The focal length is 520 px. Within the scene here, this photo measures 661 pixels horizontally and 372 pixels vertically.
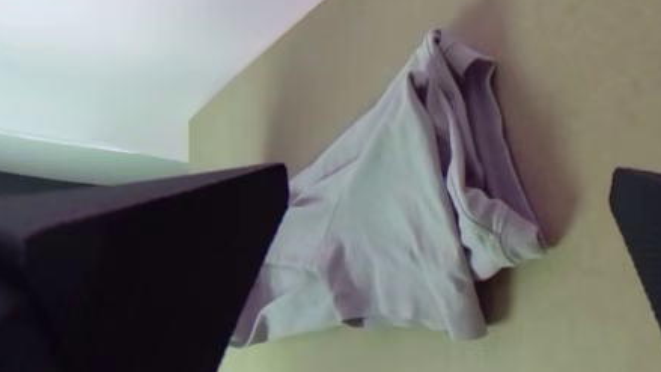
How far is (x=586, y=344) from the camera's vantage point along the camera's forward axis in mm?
276

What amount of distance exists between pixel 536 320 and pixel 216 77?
64.5cm

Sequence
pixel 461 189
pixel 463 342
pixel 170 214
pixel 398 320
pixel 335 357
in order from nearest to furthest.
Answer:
pixel 170 214 < pixel 461 189 < pixel 463 342 < pixel 398 320 < pixel 335 357

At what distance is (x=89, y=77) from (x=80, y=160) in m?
0.66

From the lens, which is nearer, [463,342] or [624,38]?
[624,38]

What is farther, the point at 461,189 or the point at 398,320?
the point at 398,320

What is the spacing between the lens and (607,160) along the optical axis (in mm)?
262

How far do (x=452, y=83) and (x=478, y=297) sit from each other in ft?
0.50

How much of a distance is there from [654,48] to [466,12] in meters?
0.16

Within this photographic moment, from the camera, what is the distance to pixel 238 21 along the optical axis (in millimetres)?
634

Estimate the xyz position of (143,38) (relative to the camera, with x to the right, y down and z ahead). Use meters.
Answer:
(-0.267, -0.187, 0.671)

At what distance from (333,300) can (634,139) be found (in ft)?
1.04

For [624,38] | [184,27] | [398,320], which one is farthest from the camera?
[184,27]

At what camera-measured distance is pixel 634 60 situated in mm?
242

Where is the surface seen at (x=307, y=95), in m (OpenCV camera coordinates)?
(-0.025, -0.099, 0.567)

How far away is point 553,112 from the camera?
0.29 m

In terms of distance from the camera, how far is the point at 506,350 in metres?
0.33

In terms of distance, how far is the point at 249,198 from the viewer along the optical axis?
3.80 inches

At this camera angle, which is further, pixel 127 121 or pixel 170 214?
pixel 127 121

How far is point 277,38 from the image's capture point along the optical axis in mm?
678

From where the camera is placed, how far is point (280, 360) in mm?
639

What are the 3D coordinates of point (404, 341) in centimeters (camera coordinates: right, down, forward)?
(5.6, 13.3, 42.4)

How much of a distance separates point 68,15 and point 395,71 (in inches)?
18.01
